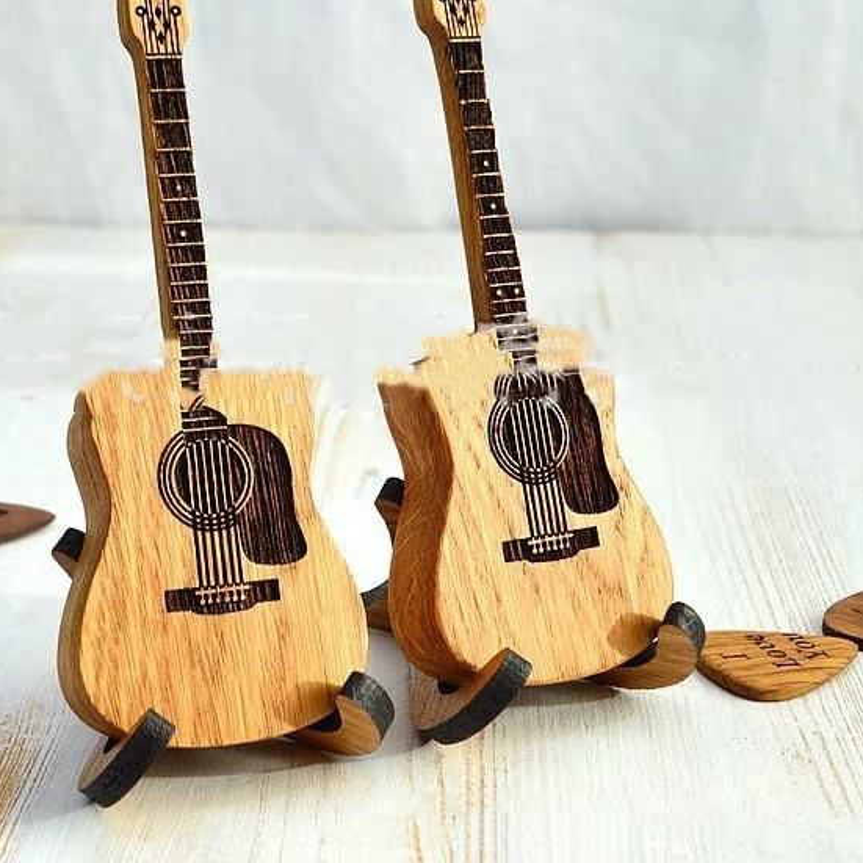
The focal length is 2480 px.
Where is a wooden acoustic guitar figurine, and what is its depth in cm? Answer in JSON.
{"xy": [199, 492], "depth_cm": 45.7}
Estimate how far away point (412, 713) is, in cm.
48.1
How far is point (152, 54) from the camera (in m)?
0.462
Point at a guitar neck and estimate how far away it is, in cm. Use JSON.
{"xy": [166, 141], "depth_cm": 46.0}
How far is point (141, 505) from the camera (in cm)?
45.2
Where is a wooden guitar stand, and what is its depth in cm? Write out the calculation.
Position in the image: (155, 732)
Opposite edges: (102, 738), (387, 729)
Apparent size = sqrt((387 - 102)^2 + (738 - 729)^2) = 285 px
Actual size ≈ 5.1 cm
Distance from the camera = focal length * actual size / apparent size = 2480 * 5.1 / 285 = 44.4 cm
